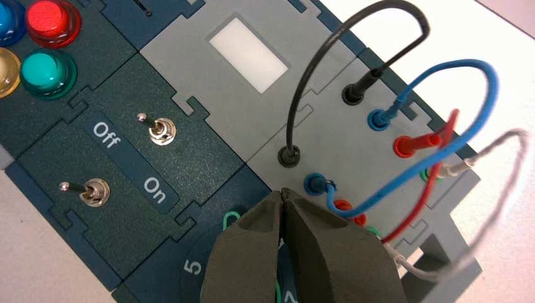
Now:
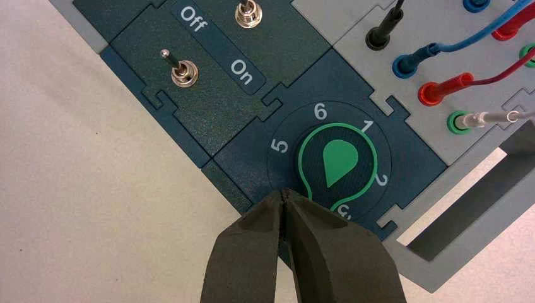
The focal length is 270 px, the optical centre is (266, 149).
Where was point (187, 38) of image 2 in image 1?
[99, 154]
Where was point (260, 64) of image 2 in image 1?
[174, 181]
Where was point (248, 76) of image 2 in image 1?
[162, 195]
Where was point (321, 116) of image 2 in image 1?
hidden
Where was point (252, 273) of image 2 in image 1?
on the gripper
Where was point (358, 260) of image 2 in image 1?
on the gripper
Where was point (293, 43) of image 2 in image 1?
[206, 160]
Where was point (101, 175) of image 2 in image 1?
[24, 267]
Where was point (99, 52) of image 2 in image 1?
[5, 167]
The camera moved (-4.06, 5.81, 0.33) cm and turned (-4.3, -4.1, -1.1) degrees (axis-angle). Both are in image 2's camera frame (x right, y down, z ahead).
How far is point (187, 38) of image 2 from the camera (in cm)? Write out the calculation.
Match in image 1: (99, 154)
Lens distortion: small
Without the rotation = (99, 154) rotated by (4.3, 4.1, 1.1) degrees = (124, 131)
Parallax in y = 131 - 38 = 93 px
Pixels from centre = 131 - 149 = -18 px
Depth = (focal length * move down - pixels from centre * move ahead) / parallax = (270 * 5.81 - (-18) * 0.33) / 93 = (1568.7 - (-5.94)) / 93 = 1574.64 / 93 = 16.9 cm
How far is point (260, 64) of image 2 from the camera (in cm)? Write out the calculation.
Match in image 1: (174, 181)
Lens distortion: small
Without the rotation = (174, 181) rotated by (4.3, 4.1, 1.1) degrees = (195, 159)
Parallax in y = 159 - 64 = 95 px
Pixels from centre = 159 - 149 = 10 px
Depth = (focal length * move down - pixels from centre * move ahead) / parallax = (270 * 5.81 - 10 * 0.33) / 95 = (1568.7 - 3.3) / 95 = 1565.4 / 95 = 16.5 cm
